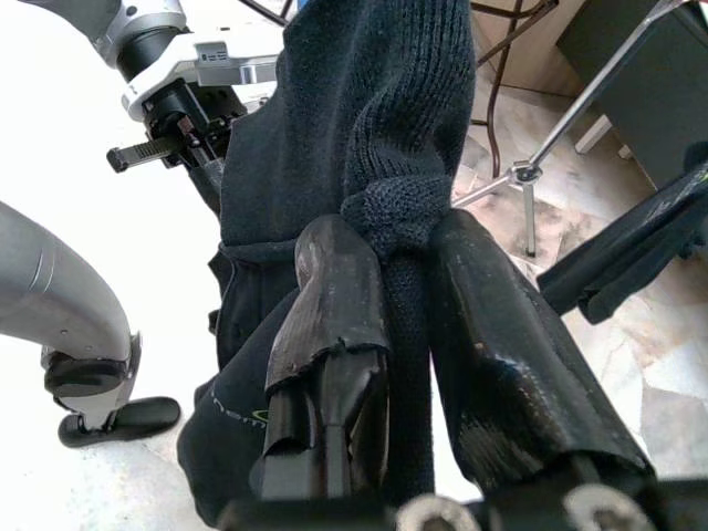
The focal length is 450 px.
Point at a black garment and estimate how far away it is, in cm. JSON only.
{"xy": [615, 264], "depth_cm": 70.8}
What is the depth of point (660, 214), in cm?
66.6
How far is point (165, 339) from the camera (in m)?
0.88
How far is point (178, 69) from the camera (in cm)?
23.2
